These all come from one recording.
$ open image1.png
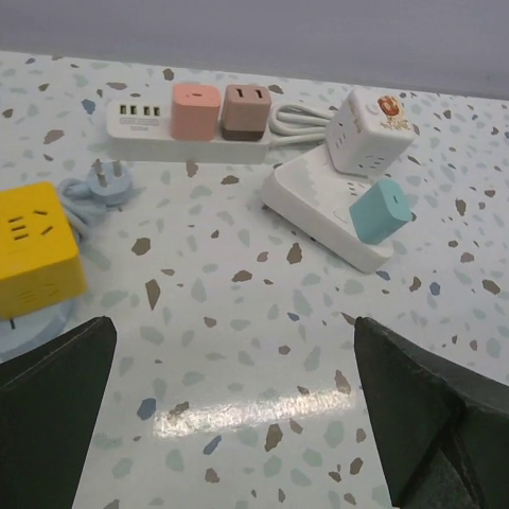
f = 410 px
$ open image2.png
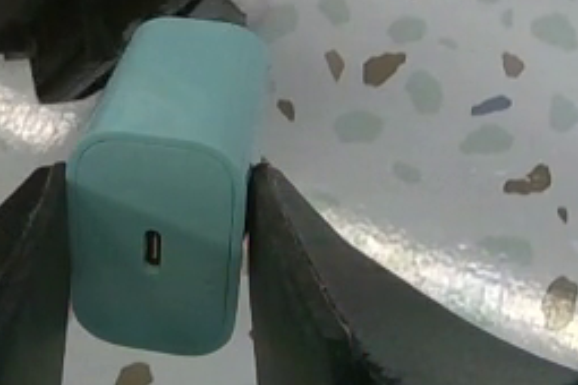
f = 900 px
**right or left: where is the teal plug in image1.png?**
right

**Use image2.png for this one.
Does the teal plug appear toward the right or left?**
left

